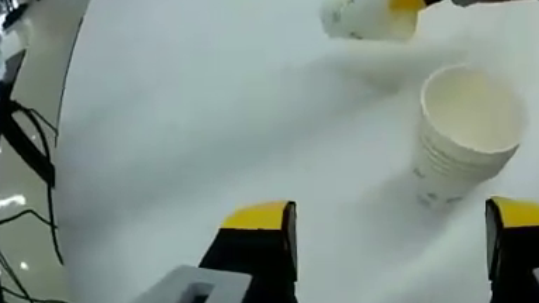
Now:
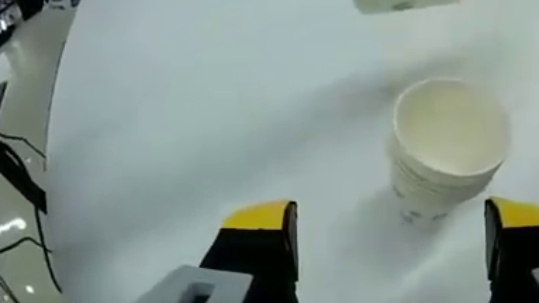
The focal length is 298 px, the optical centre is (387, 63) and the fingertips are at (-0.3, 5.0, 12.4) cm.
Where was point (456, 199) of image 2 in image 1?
[474, 179]
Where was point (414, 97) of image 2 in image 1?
[439, 81]
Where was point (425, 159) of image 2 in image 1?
[451, 136]
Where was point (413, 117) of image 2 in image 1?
[440, 97]
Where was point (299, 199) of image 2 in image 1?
[302, 194]
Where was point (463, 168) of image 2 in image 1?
[484, 146]
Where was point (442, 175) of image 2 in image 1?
[465, 151]
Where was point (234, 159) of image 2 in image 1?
[247, 142]
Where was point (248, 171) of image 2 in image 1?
[261, 154]
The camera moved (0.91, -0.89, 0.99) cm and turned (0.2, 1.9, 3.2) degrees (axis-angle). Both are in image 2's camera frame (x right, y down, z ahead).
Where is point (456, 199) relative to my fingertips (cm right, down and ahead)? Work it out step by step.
Match in image 1: (474, 179)
Lens distortion: too large to triangulate
Depth ≈ 16.9 cm
Right of the camera ≈ 4.3 cm
Down from the camera ≈ 8.5 cm
Offset = (right, down, depth) - fingertips = (4.3, 8.5, 16.9) - (-0.3, 5.0, 12.4) = (4.6, 3.5, 4.5) cm
Between the fingers? no
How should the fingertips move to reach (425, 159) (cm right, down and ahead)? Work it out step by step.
Match in image 1: (451, 136)
Lens distortion: too large to triangulate
Depth ≈ 16.4 cm
Right of the camera ≈ 2.2 cm
Down from the camera ≈ 5.5 cm
Offset = (right, down, depth) - fingertips = (2.2, 5.5, 16.4) - (-0.3, 5.0, 12.4) = (2.5, 0.5, 4.0) cm
Between the fingers? no
